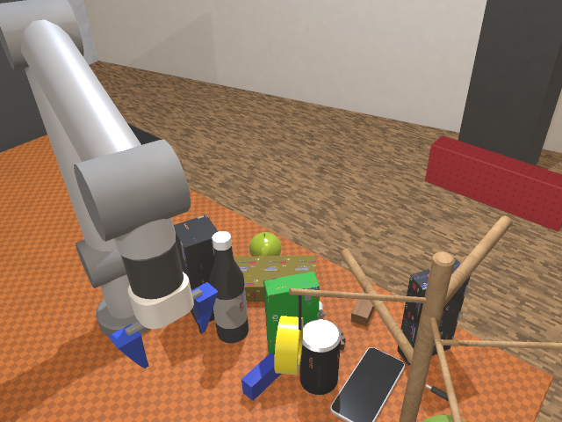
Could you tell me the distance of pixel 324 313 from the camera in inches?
38.46

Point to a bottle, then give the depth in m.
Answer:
[228, 292], 0.867 m

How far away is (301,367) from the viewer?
2.728ft

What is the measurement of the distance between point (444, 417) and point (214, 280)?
1.844 feet

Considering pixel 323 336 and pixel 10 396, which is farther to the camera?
pixel 10 396

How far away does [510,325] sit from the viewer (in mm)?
1938

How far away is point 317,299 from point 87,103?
457 millimetres

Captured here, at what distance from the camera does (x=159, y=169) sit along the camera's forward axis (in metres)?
0.519

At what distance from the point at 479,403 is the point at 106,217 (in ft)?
2.216

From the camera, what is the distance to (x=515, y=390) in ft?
2.755

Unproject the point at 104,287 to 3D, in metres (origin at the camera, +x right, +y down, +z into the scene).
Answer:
(-0.312, 0.136, 0.917)

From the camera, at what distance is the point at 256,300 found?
1025mm

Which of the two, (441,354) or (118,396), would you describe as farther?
(118,396)

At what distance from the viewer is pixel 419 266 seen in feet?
7.303

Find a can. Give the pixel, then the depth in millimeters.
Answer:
(320,357), 785 millimeters

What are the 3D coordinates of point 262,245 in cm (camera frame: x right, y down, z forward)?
(-3.8, 7.4, 107.7)

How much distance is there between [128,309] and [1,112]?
885 mm

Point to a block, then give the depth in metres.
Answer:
(362, 311), 0.965 metres

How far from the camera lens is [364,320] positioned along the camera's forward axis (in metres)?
0.957

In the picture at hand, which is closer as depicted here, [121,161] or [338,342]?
[121,161]
